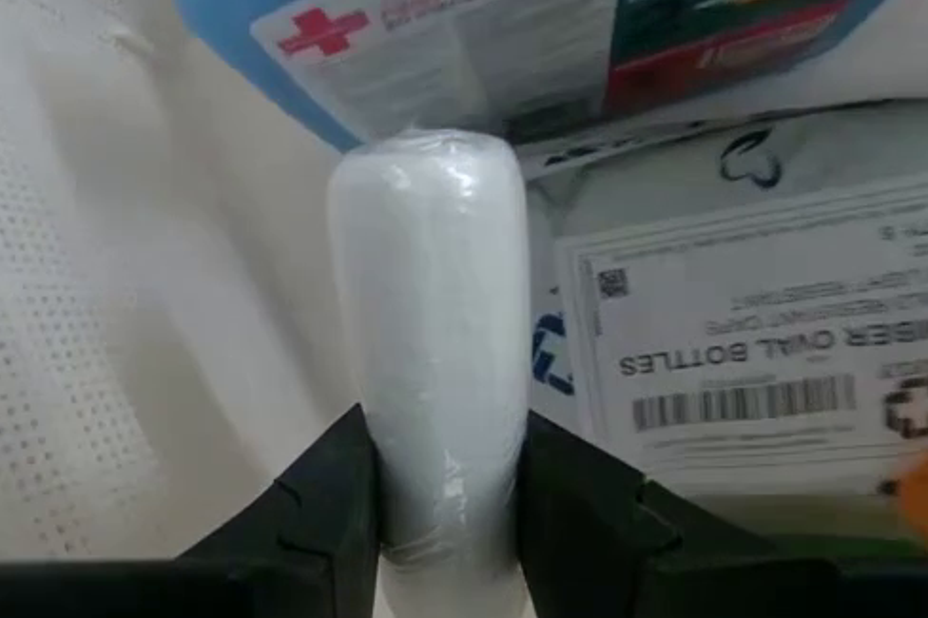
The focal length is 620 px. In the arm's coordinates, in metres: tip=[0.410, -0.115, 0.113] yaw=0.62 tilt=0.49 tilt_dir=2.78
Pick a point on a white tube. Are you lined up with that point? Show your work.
White tube: pixel (432, 339)
Where the gripper would land: (451, 424)
Error right in the image ≈ 0.004 m
Error up in the image ≈ 0.014 m
Image right, in the arm's axes = (cos(yaw), sin(yaw)) = (cos(0.62), sin(0.62)) = (0.814, 0.581)
Image up, in the arm's axes = (-sin(yaw), cos(yaw)) = (-0.581, 0.814)
Move = error right × image right + error up × image up = 0.004 × (0.814, 0.581) + 0.014 × (-0.581, 0.814) = (-0.005, 0.014) m
Target = tip + move = (0.410, -0.115) + (-0.005, 0.014) = (0.405, -0.101) m
Length of the move = √((-0.005)² + 0.014²) = 0.015 m
Lined up (within 0.02 m)? 0.015 < 0.02, so yes
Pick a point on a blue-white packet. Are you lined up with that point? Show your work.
Blue-white packet: pixel (533, 37)
Where the gripper would land: (451, 424)
Error right in the image ≈ 0.013 m
Error up in the image ≈ 0.083 m
Image right, in the arm's axes = (cos(yaw), sin(yaw)) = (cos(0.62), sin(0.62)) = (0.814, 0.581)
Image up, in the arm's axes = (-sin(yaw), cos(yaw)) = (-0.581, 0.814)
Move = error right × image right + error up × image up = 0.013 × (0.814, 0.581) + 0.083 × (-0.581, 0.814) = (-0.038, 0.075) m
Target = tip + move = (0.410, -0.115) + (-0.038, 0.075) = (0.372, -0.040) m
Length of the move = √((-0.038)² + 0.075²) = 0.084 m
Lined up (within 0.02 m)? 0.084 ≥ 0.02, so no
